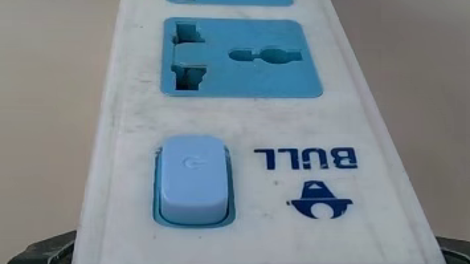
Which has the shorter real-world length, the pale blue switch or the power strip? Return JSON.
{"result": "pale blue switch"}

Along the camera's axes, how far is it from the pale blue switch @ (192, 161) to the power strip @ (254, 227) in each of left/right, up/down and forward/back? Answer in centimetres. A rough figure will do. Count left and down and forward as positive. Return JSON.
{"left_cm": -1, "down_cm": 1, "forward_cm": 0}

